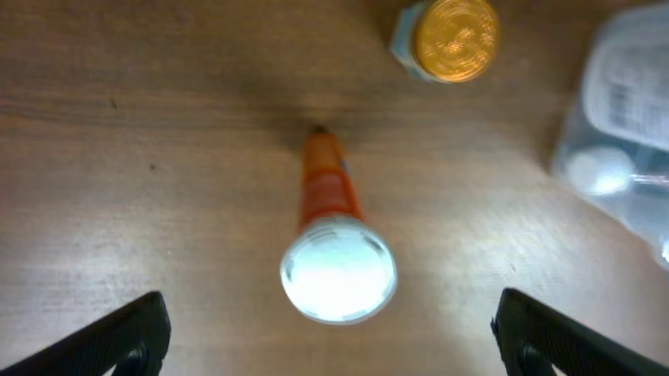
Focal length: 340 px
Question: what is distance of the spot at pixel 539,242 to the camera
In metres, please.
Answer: 0.267

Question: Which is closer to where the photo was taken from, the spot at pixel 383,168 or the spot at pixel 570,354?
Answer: spot at pixel 570,354

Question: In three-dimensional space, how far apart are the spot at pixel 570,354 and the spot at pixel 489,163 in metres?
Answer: 0.191

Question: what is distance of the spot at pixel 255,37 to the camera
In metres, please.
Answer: 0.201

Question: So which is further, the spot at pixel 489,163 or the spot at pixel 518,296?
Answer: spot at pixel 489,163

